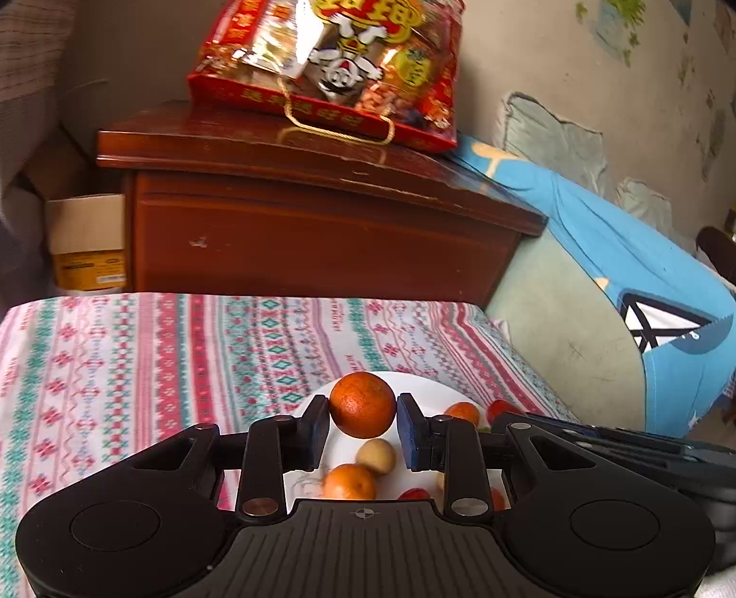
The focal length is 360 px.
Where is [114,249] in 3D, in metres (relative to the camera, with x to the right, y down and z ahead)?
(-0.317, -0.066, 0.363)

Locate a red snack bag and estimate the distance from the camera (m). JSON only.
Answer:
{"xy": [331, 58], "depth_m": 0.392}

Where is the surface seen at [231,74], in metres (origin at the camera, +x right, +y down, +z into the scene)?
(-0.178, -0.298, 0.378)

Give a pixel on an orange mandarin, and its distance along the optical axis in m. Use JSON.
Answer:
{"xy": [350, 481], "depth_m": 0.194}

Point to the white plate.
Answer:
(415,384)

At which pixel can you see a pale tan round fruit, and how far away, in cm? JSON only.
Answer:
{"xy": [375, 456], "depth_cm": 22.0}

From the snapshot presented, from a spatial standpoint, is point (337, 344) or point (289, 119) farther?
point (289, 119)

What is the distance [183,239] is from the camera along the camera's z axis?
0.928 feet

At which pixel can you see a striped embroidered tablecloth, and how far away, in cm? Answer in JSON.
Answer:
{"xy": [126, 359], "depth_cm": 23.9}

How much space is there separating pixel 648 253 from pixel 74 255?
2.239 feet

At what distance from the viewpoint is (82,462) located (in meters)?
0.157

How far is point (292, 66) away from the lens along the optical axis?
1.265 feet

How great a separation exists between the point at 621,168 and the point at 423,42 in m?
0.858

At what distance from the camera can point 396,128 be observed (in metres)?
0.478

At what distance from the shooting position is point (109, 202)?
0.335 metres

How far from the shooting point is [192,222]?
0.278 m

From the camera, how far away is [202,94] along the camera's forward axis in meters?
0.400

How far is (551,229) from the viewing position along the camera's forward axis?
416mm

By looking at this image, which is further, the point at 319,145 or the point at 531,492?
the point at 319,145

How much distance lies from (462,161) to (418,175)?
30.0 centimetres

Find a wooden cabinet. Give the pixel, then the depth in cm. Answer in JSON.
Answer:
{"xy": [317, 216], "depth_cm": 32.0}

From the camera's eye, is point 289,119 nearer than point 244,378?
No

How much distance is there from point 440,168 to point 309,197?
205mm
